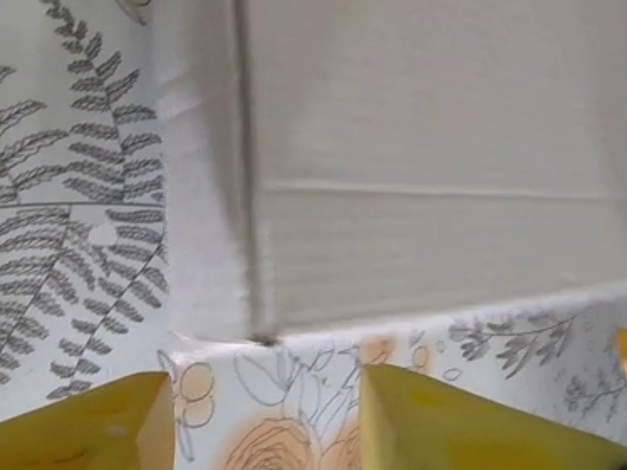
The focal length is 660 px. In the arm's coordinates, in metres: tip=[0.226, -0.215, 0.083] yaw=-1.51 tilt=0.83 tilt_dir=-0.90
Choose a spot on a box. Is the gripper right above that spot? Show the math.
Box: at (411, 123)
Going straight down, the gripper lands at: (59, 316)
Error right in the image ≈ 0.061 m
Error up in the image ≈ 0.041 m
Image right, in the arm's axes = (cos(yaw), sin(yaw)) = (cos(-1.51), sin(-1.51)) = (0.061, -0.998)
Image up, in the arm's axes = (-sin(yaw), cos(yaw)) = (0.998, 0.061)
Move = error right × image right + error up × image up = 0.061 × (0.061, -0.998) + 0.041 × (0.998, 0.061) = (0.045, -0.058) m
New position = tip + move = (0.226, -0.215) + (0.045, -0.058) = (0.271, -0.273) m
Distance to move = √(0.045² + (-0.058)²) = 0.073 m
Lined up (within 0.02 m)? 0.073 ≥ 0.02, so no
